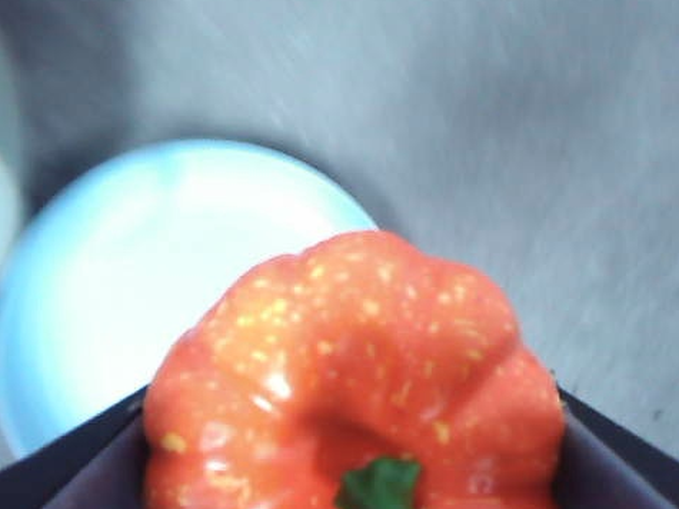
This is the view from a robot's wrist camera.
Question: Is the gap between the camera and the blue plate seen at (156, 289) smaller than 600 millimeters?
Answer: yes

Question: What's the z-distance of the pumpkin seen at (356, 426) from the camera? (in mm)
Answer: 102 millimeters

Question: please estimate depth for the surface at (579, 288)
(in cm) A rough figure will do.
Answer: 37 centimeters

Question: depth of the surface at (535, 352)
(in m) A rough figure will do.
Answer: 0.36 meters

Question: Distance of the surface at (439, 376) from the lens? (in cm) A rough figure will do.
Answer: 10 centimeters

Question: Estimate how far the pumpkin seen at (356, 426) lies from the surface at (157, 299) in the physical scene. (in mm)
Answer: 253 millimeters

